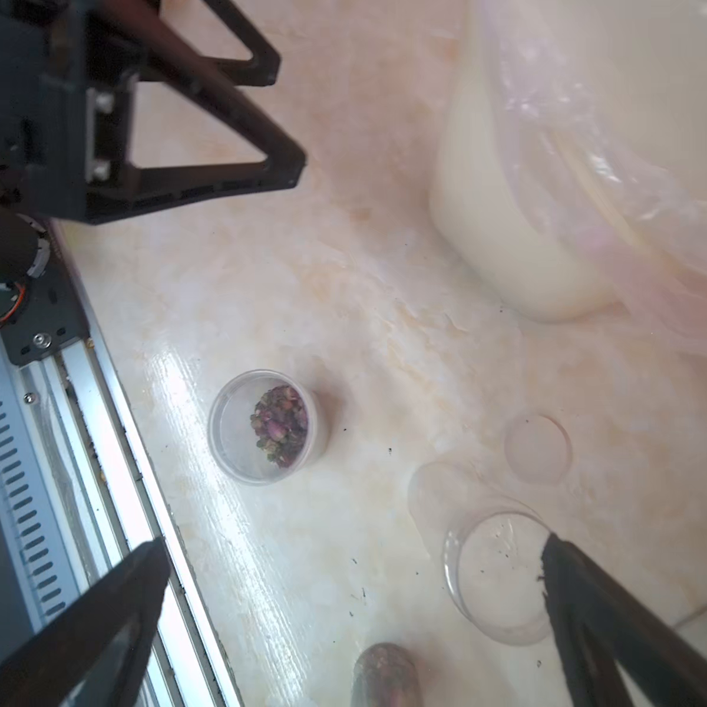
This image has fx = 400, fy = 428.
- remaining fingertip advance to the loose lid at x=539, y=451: 21.2 centimetres
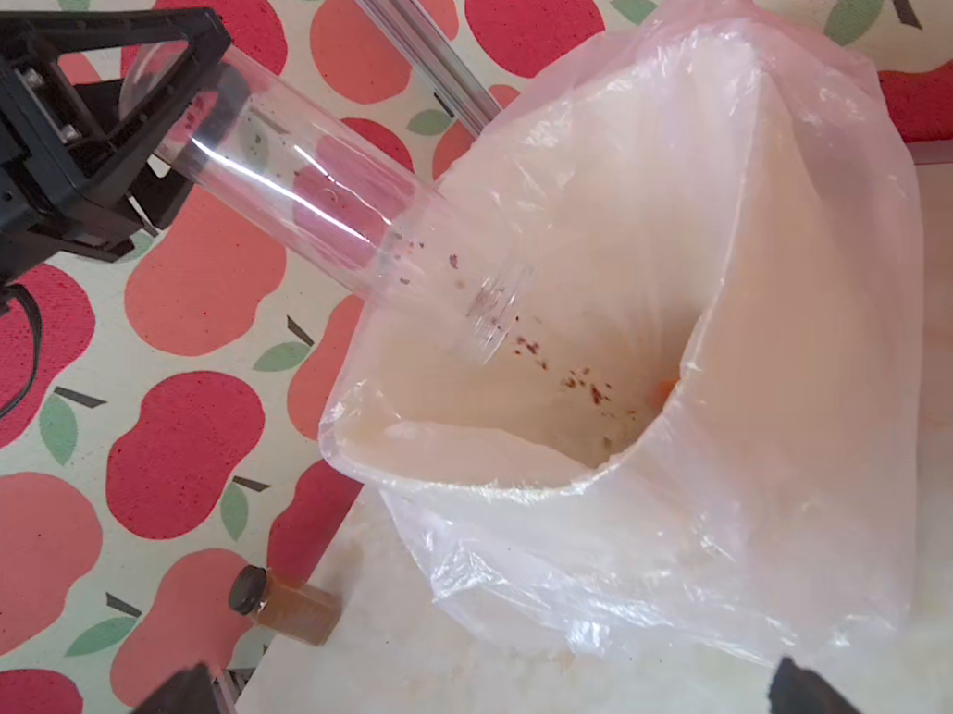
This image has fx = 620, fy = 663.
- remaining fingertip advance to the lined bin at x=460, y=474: 12.7 centimetres
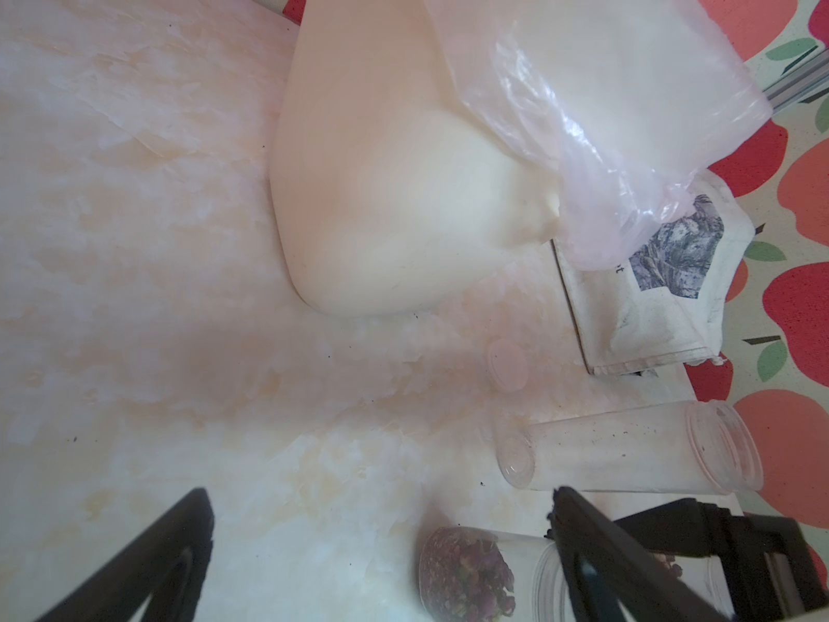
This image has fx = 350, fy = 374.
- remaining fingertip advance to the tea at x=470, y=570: 6.0 centimetres
